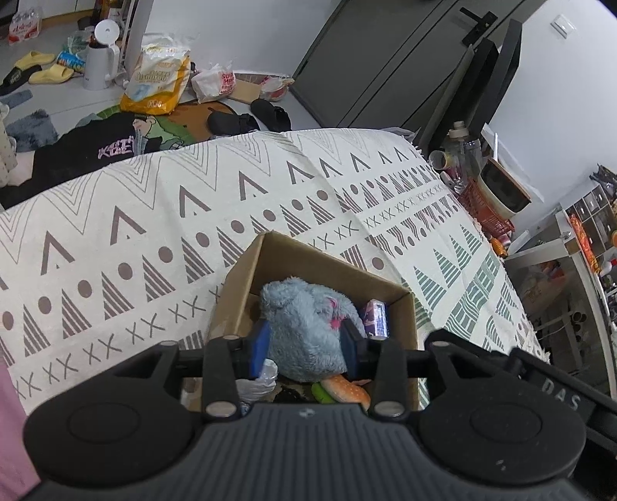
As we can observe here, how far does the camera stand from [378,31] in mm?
981

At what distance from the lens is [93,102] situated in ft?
2.498

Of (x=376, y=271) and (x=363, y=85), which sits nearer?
(x=376, y=271)

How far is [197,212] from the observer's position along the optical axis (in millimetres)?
294

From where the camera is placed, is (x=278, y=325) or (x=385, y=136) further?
(x=385, y=136)

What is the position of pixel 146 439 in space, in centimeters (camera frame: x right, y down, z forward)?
(-3.4, 3.8, 4.5)

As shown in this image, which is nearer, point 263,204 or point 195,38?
point 263,204

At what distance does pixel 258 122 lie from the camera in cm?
111.9

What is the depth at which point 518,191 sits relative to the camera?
54.7cm

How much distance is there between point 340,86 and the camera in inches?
48.94

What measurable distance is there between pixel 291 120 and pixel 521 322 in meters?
1.255

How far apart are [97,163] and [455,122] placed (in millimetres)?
1004

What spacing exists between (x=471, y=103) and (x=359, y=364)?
0.822 metres

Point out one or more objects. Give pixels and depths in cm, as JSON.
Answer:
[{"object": "blue tissue pack", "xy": [375, 317], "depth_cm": 25.2}, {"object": "toy burger", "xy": [346, 389], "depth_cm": 22.3}, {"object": "grey plush toy", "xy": [305, 328], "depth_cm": 21.5}, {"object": "white jug", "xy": [99, 58], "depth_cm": 67.6}, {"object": "open cardboard box", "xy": [247, 270], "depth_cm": 19.6}]

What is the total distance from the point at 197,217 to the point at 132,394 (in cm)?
25.6

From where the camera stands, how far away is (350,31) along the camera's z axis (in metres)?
1.070

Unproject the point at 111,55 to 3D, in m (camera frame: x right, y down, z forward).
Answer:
(-0.743, -0.773, 0.696)

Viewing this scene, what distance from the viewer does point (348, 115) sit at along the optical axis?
4.198 feet
